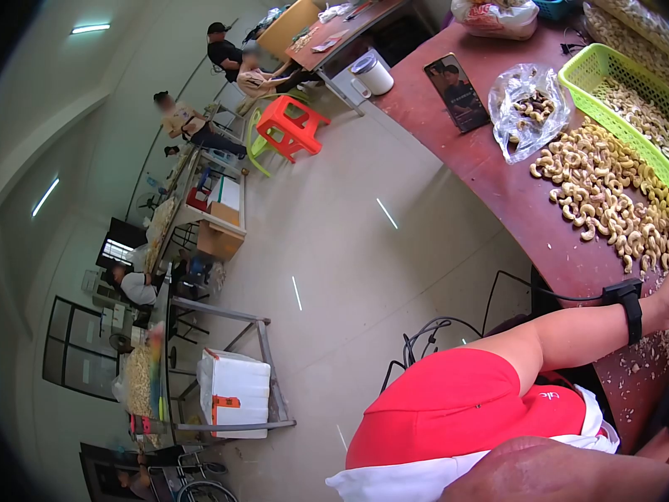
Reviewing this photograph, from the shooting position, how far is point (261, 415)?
3.786 feet

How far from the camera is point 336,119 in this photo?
6.310 feet

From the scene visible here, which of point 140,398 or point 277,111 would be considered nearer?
point 140,398

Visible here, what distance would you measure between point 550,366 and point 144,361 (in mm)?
1467

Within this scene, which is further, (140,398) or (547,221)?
(140,398)

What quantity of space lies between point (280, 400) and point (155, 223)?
2312mm

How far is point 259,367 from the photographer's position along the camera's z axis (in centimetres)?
127.8

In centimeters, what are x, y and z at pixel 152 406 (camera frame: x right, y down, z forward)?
(-87.2, 71.8, 81.4)

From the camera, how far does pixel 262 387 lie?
1.23 m

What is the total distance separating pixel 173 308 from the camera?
2.11 m

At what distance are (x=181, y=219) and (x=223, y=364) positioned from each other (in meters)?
1.45

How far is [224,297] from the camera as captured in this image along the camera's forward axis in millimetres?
2363

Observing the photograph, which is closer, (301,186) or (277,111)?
(277,111)

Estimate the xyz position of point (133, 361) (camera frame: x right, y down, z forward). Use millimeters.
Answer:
(-1020, 543, 903)

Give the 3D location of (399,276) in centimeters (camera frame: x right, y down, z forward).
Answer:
(28.4, 11.2, 109.9)

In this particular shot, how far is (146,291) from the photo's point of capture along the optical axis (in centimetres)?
200.4

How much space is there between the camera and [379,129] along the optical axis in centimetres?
155.0

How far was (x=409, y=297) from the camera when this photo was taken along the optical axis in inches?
40.46

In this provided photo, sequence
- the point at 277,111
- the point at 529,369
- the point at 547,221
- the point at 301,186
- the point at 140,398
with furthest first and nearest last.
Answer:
the point at 301,186 → the point at 277,111 → the point at 140,398 → the point at 547,221 → the point at 529,369

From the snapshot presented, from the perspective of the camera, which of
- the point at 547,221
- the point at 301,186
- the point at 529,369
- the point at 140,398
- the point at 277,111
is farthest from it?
the point at 301,186

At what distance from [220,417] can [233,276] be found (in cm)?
147.0

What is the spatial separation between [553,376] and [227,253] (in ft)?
8.51

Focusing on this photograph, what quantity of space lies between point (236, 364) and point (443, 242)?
117.7 cm
